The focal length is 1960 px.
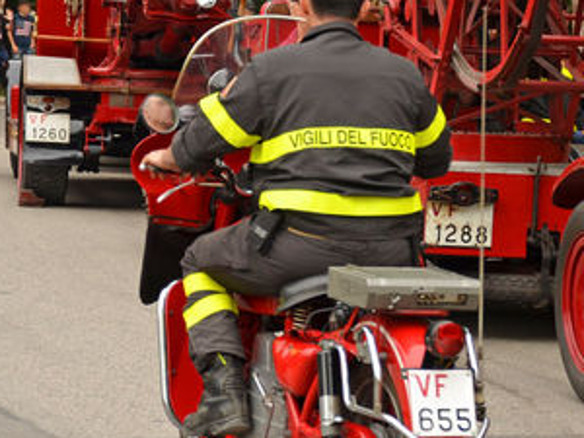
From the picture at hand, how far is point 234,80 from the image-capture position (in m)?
5.87

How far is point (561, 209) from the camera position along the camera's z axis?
10592 mm

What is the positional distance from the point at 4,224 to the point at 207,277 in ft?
30.8

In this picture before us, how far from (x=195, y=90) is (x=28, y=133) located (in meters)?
10.0

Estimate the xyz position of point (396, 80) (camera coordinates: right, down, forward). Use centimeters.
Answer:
(31, -41, 584)

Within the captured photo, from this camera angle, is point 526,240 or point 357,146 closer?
point 357,146

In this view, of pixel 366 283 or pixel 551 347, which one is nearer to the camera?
pixel 366 283

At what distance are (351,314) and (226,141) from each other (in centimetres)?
65

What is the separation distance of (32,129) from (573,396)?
895 centimetres

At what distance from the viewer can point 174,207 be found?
6.50 meters

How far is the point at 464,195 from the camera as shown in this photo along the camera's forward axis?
34.5 ft

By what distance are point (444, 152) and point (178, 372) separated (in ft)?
3.83

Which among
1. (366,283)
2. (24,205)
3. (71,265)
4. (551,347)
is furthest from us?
(24,205)

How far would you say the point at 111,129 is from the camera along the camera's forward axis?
17.5 metres

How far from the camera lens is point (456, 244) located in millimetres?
10566

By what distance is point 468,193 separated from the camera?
1055 cm

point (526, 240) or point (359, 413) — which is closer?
point (359, 413)

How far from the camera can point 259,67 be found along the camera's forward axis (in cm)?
577

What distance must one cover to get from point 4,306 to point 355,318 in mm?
5663

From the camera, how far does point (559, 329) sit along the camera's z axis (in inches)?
357

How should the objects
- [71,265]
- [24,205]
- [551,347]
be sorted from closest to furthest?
[551,347], [71,265], [24,205]

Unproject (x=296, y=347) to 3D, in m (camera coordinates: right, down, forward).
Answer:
(0.01, 0.38, 5.76)

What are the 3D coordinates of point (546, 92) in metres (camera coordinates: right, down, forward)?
(1.42, -0.71, 10.91)
